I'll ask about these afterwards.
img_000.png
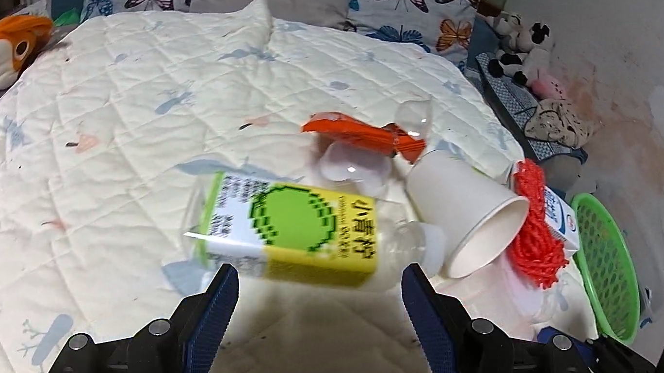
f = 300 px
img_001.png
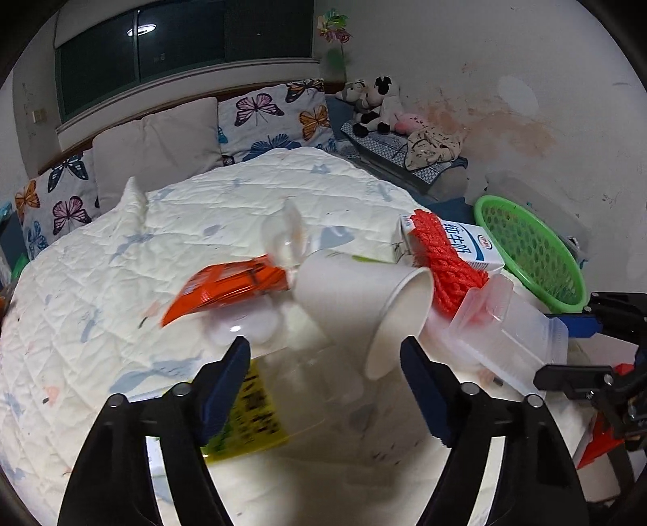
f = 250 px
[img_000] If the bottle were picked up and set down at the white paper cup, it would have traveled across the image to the right.
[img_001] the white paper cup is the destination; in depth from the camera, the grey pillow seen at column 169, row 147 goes closer
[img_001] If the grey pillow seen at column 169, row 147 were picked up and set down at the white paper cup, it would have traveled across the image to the right.
